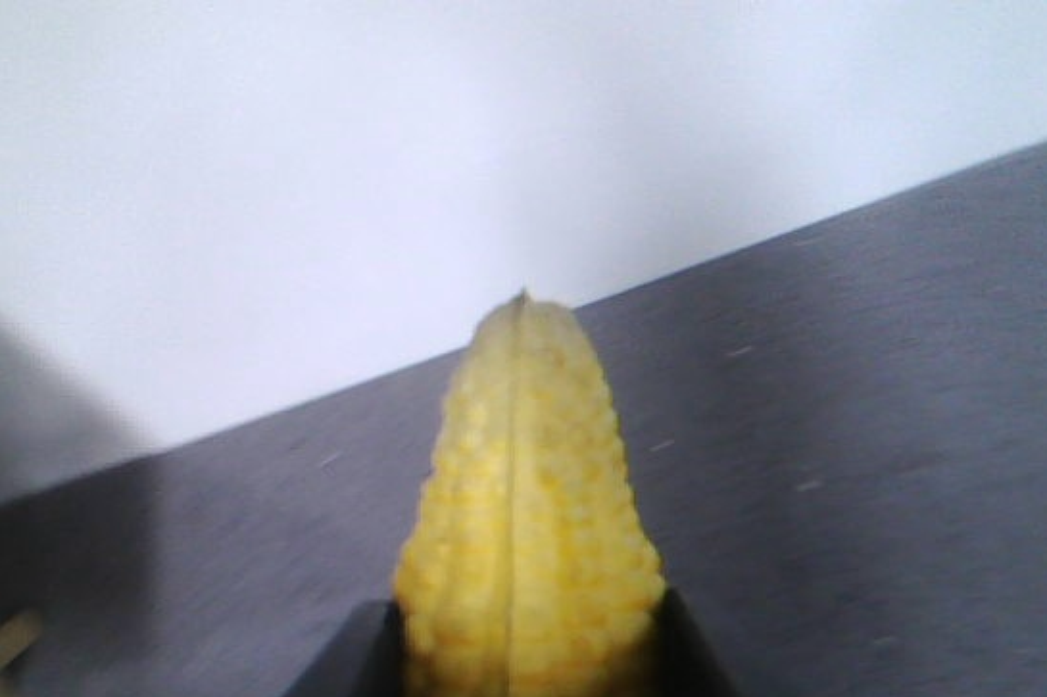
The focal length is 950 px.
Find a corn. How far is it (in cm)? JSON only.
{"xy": [527, 580], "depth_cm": 10.4}
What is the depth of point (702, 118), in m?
0.466
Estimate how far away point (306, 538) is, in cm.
56.4
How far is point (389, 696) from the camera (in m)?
0.102
